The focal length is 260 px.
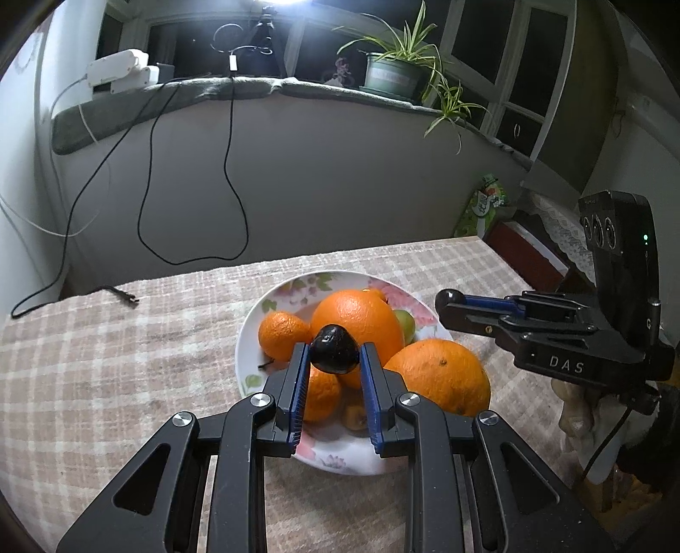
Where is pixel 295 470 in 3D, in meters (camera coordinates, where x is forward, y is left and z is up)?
(0.143, 0.027, -0.127)

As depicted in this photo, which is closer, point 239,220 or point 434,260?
point 434,260

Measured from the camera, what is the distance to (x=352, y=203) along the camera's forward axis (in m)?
0.617

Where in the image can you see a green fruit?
(405, 326)

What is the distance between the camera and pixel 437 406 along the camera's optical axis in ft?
0.238

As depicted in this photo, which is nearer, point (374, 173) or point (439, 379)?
point (439, 379)

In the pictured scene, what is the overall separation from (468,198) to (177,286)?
0.914 m

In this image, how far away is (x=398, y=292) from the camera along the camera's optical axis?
0.811 feet

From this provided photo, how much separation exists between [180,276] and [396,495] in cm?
28.5

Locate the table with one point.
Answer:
[106, 383]

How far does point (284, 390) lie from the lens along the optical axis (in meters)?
0.086

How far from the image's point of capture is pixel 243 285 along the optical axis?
25.7cm

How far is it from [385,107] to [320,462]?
60.1 cm

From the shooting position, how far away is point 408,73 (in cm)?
45.2

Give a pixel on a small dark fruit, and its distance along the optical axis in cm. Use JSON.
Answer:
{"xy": [334, 353], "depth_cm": 11.7}

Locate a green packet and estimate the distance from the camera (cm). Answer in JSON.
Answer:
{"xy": [485, 209], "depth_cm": 77.6}

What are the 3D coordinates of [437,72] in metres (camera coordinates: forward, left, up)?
(0.381, -0.212, 0.438)

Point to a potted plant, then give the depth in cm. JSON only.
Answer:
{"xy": [393, 72], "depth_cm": 45.6}

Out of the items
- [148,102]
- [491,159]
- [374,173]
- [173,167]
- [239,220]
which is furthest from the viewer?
[491,159]

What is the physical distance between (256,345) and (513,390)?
0.854 feet

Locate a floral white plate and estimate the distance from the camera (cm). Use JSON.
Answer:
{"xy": [255, 315], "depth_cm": 19.4}

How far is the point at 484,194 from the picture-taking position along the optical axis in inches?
30.14

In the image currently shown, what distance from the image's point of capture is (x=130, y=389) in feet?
0.485
